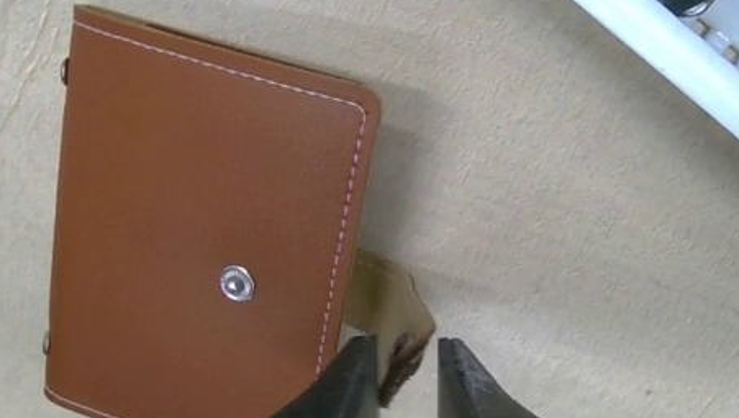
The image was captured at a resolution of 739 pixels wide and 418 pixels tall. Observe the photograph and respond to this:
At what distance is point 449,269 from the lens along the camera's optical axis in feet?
0.601

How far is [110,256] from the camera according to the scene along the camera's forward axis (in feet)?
0.579

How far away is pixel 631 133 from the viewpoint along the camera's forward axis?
0.545 ft

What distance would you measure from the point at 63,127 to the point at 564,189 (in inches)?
4.72

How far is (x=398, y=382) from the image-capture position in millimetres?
179

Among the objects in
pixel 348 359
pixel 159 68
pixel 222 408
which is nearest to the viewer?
pixel 348 359

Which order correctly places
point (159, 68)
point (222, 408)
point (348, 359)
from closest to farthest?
point (348, 359) → point (159, 68) → point (222, 408)

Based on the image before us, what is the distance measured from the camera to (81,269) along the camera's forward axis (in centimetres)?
18.0

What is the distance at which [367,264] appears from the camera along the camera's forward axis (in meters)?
0.184

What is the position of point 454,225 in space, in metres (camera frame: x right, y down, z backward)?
(0.022, 0.004, -0.180)

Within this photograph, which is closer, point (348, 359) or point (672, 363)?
point (348, 359)

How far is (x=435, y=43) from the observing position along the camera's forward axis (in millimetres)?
167

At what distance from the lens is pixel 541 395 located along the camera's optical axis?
0.624 ft

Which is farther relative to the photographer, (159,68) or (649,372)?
(649,372)

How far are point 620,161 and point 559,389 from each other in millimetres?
64

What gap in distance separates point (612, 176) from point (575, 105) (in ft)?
0.064

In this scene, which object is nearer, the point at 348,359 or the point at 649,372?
the point at 348,359

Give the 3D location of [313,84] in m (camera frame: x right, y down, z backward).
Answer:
(-0.011, -0.026, -0.150)

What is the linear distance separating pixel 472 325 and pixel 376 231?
1.42 inches

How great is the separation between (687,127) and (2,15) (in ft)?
0.551

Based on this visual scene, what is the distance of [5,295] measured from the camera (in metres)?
0.206

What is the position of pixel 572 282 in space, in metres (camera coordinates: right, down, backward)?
(0.052, 0.019, -0.179)

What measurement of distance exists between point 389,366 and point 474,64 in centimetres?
7.6
